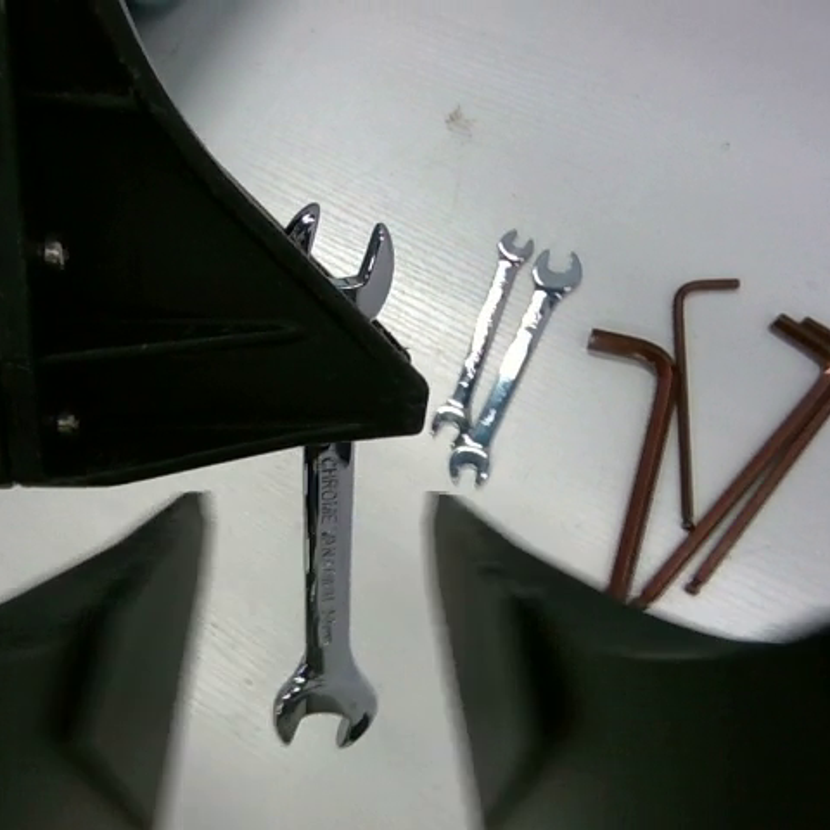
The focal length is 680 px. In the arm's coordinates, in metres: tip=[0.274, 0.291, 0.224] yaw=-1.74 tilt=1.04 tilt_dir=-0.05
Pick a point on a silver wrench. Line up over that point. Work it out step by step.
Silver wrench: pixel (332, 588)
Spot straight below the gripper: (321, 508)
Gap right in the picture ≈ 0.000 m
Gap up in the picture ≈ -0.019 m
Picture right, in the arm's axes = (cos(yaw), sin(yaw)) = (cos(-1.74), sin(-1.74)) = (-0.168, -0.986)
Picture up, in the arm's axes = (-sin(yaw), cos(yaw)) = (0.986, -0.168)
Move = gap right × picture right + gap up × picture up = 0.000 × (-0.168, -0.986) + (-0.019) × (0.986, -0.168) = (-0.019, 0.003) m
Target = tip + move = (0.274, 0.291) + (-0.019, 0.003) = (0.255, 0.294) m
Distance to move = √((-0.019)² + 0.003²) = 0.019 m
Lined up before the move (within 0.02 m)? 0.019 < 0.02, so yes
